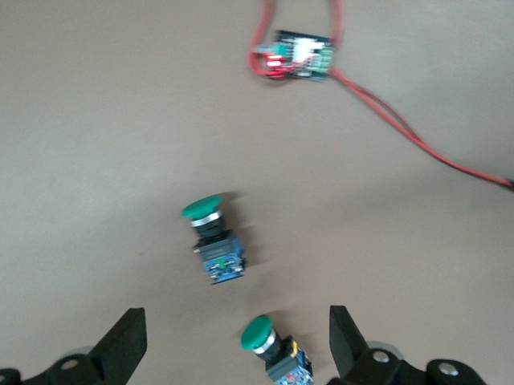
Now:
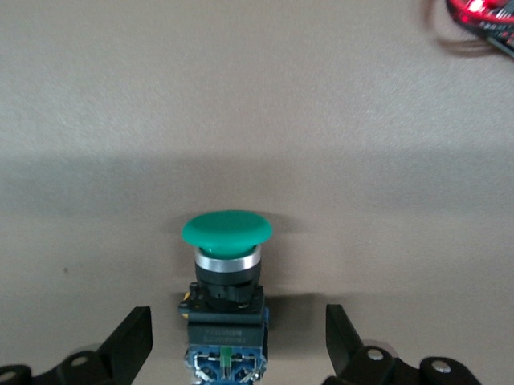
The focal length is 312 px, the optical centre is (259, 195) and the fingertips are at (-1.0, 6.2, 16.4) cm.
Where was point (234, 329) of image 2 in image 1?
[218, 248]
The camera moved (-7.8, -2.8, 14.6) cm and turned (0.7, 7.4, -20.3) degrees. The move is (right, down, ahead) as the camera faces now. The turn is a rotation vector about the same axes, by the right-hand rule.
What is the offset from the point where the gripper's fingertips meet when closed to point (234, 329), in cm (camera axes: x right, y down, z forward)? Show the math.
Same point in image 1: (218, 248)
Lens distortion: small
Without the rotation = (218, 248) rotated by (-0.7, -7.4, 20.3) degrees = (160, 228)
Parallax in y = 228 - 329 = -101 px
Pixels from centre = 228 - 195 = 33 px
Depth = (focal length × move down - pixels from centre × move ahead) / parallax = (312 × (-2.8) - 33 × 14.6) / (-101) = (-873.6 - 481.8) / (-101) = -1355.4 / (-101) = 13.4 cm
Right of the camera = (x - centre x) × depth / focal length = (234 - 259) × 13.4 / 312 = -1.1 cm
Down from the camera = (y - centre y) × depth / focal length = (329 - 195) × 13.4 / 312 = 5.8 cm
From the fingertips = (right, down, depth) - fingertips = (-1.1, 5.8, 13.4) - (-1.0, 6.2, 16.4) = (-0.1, -0.4, -3.0) cm
Between the fingers? maybe
